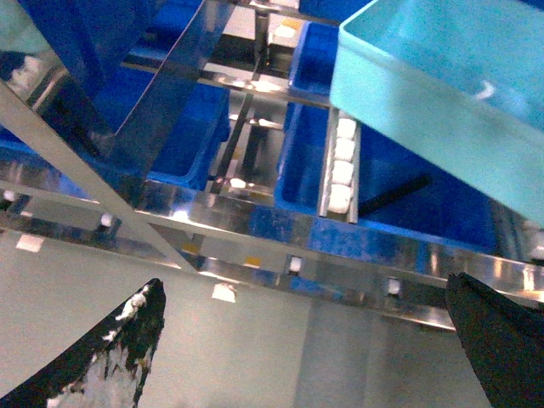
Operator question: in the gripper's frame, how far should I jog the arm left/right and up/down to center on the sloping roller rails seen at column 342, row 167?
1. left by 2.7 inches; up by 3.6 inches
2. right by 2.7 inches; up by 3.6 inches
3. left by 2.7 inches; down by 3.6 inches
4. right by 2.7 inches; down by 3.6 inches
4
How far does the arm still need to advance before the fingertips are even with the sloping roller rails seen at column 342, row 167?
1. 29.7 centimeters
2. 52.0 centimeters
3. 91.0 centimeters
1
